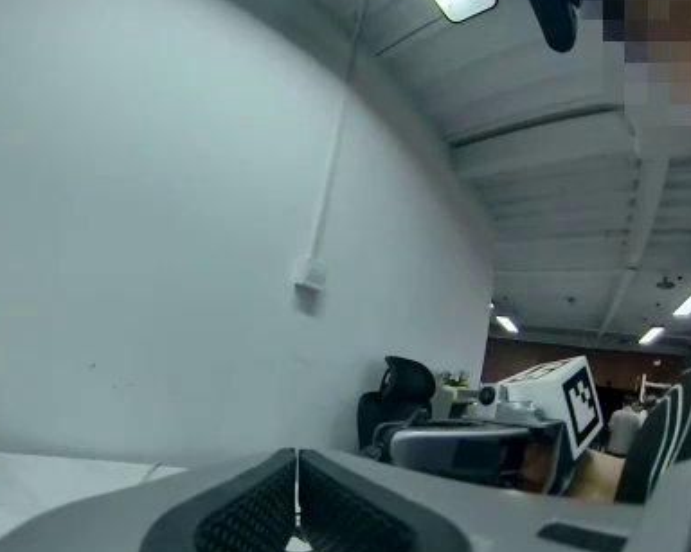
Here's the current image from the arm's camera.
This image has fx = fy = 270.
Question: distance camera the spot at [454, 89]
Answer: 142.4 cm

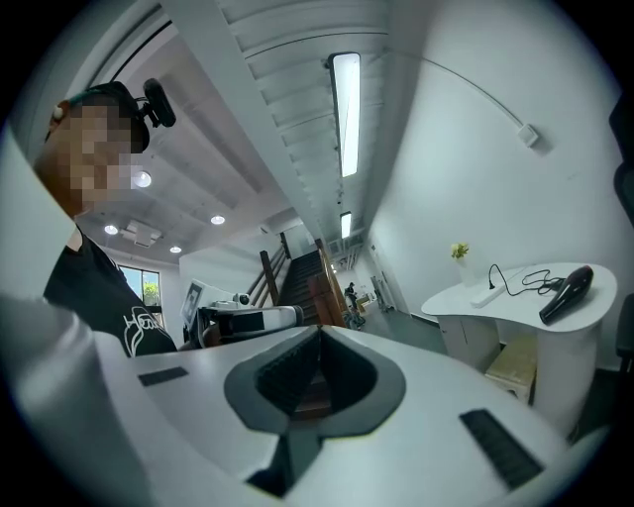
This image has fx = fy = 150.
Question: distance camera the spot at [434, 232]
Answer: 139.0 cm

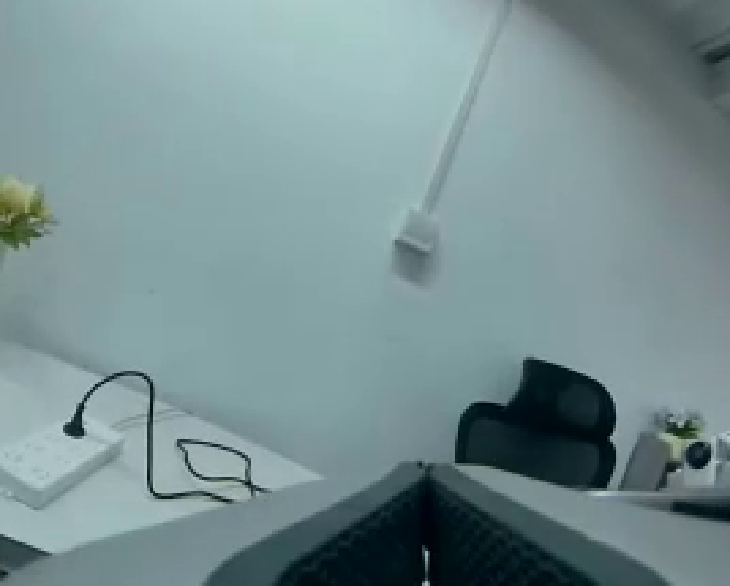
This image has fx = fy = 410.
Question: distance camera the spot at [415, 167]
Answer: 101.9 cm

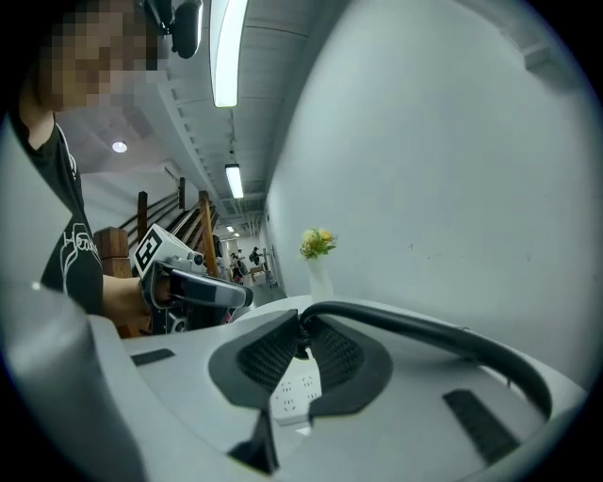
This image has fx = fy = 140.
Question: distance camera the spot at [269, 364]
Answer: 6.8 cm

